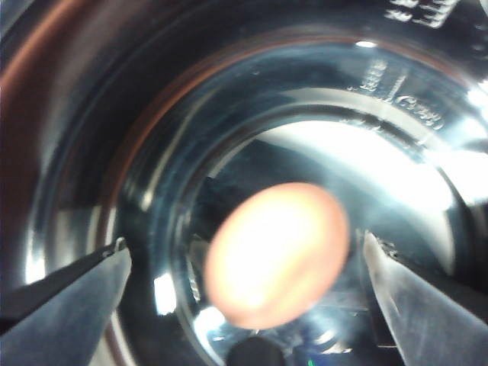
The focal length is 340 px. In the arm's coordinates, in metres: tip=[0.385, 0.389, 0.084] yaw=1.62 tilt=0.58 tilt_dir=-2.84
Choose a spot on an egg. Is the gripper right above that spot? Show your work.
Egg: pixel (276, 252)
Spot straight below the gripper: (249, 248)
Gap right in the image ≈ 0.012 m
Gap up in the image ≈ -0.002 m
Image right, in the arm's axes = (cos(yaw), sin(yaw)) = (cos(1.62), sin(1.62)) = (-0.049, 0.999)
Image up, in the arm's axes = (-sin(yaw), cos(yaw)) = (-0.999, -0.049)
Move = gap right × image right + gap up × image up = 0.012 × (-0.049, 0.999) + (-0.002) × (-0.999, -0.049) = (0.001, 0.012) m
Goal = tip + move = (0.385, 0.389) + (0.001, 0.012) = (0.386, 0.401) m
Length of the move = √(0.001² + 0.012²) = 0.012 m
Lined up (within 0.02 m)? 0.012 < 0.02, so yes
